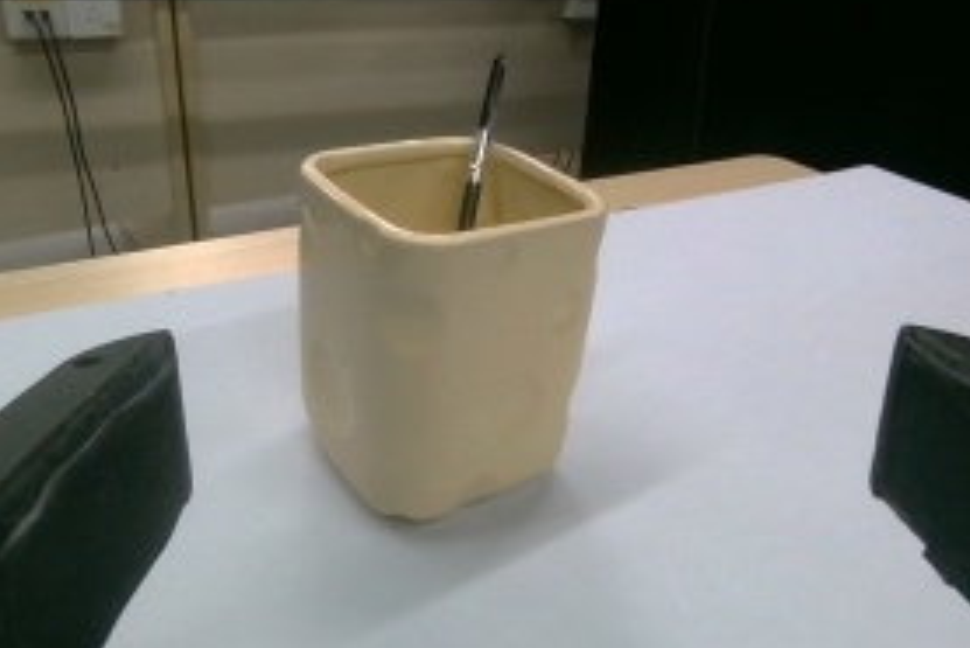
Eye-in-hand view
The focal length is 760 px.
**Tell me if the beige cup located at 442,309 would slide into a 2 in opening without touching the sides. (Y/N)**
N

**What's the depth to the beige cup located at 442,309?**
21.2 cm, roughly.

